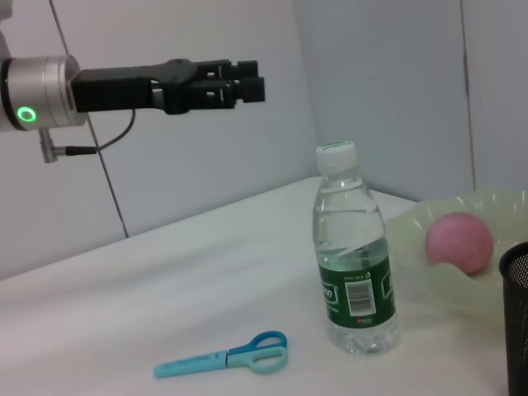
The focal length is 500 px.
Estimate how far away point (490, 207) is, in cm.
55.2
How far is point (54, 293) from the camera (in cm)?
67.8
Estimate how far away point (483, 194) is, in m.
0.559
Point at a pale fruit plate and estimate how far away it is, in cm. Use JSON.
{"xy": [475, 294], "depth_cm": 41.4}
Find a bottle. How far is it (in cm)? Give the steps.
Location: (349, 227)
Edges: (336, 143), (365, 354)
Span in the image = sqrt((365 - 336)**2 + (354 - 143)**2) = 213 px
Real span ~ 18.0 cm
Depth = focal length * real span / span in the image = 500 * 18.0 / 213 = 42.3 cm
